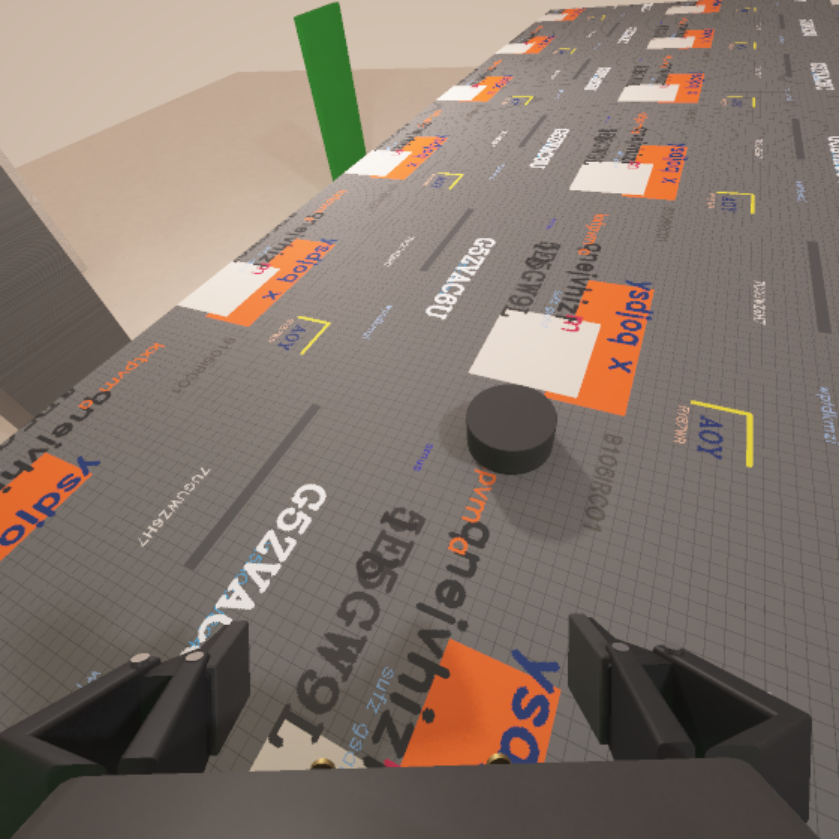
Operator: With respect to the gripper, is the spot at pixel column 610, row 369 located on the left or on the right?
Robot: Looks like right.
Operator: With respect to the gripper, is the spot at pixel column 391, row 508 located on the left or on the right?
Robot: Looks like left.
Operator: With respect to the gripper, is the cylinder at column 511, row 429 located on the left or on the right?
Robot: Looks like right.
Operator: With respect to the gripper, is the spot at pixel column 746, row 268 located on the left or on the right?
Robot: Looks like right.
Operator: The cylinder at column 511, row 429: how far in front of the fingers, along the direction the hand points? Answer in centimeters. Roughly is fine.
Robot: That'd be 13cm.
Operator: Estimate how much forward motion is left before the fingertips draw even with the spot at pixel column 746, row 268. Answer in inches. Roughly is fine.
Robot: 10in in the pointing direction.
